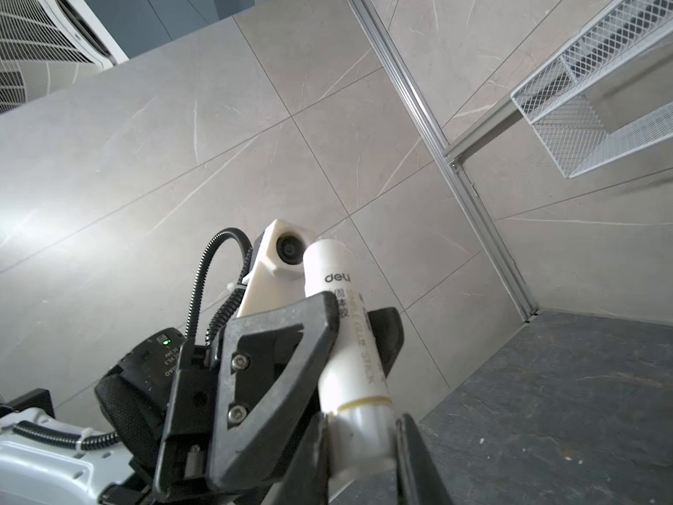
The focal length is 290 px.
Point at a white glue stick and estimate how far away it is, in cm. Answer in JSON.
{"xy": [356, 402], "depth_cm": 9.2}
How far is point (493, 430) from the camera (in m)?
0.483
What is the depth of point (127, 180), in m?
0.610
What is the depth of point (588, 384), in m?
0.452
